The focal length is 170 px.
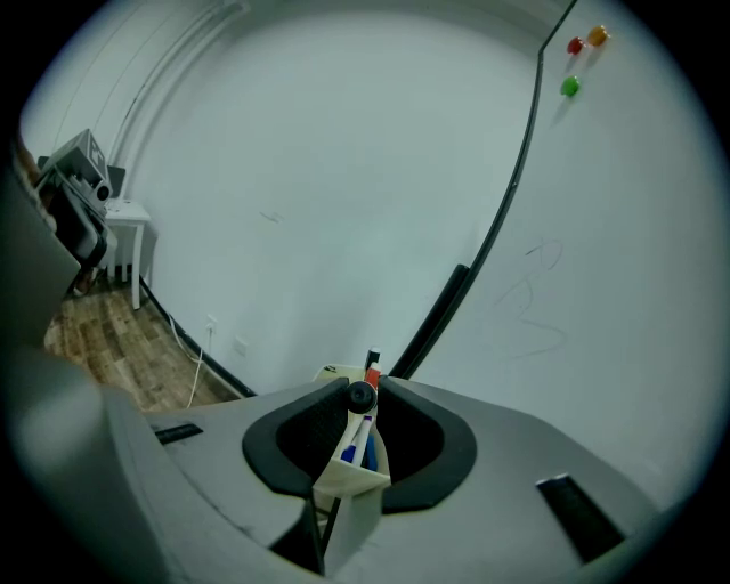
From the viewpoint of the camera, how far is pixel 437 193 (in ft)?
1.80

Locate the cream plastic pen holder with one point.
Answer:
[349, 483]

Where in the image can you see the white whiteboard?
(616, 285)

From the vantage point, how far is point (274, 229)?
64.7 centimetres

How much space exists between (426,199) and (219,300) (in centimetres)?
107.1

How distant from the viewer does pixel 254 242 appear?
66.7cm

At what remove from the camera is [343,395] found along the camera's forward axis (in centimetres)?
9.8

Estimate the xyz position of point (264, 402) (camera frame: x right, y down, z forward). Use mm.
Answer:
(-44, 48, 61)

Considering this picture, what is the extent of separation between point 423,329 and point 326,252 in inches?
20.35

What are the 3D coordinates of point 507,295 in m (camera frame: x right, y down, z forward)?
(0.103, 0.004, 0.105)

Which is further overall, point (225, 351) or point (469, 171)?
point (225, 351)

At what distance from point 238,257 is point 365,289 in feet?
2.00

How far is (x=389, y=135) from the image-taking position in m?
0.53

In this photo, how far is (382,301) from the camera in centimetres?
63.8

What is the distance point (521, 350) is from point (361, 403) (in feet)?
0.32

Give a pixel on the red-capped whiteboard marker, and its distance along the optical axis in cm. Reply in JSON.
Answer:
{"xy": [373, 373], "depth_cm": 18.1}

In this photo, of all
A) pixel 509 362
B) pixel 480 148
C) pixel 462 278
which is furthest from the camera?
pixel 480 148

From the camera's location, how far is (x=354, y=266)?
631mm

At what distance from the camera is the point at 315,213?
0.62 meters

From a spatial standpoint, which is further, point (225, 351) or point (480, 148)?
point (225, 351)
